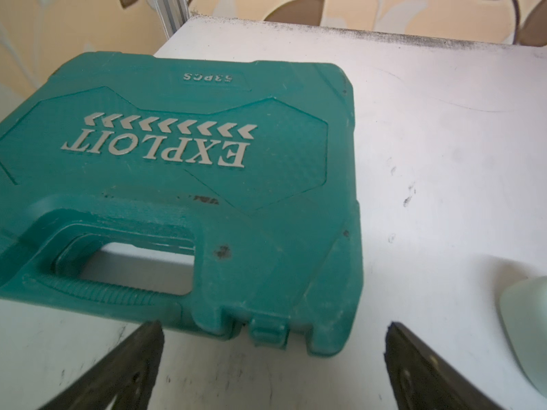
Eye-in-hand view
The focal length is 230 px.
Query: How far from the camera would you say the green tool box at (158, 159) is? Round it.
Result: Somewhere near 0.13 m.
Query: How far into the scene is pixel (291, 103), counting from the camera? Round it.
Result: That's 0.16 m.
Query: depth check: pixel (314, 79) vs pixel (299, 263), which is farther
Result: Pixel (314, 79) is the more distant one.
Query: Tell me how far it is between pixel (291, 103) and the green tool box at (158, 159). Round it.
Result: roughly 0.09 m
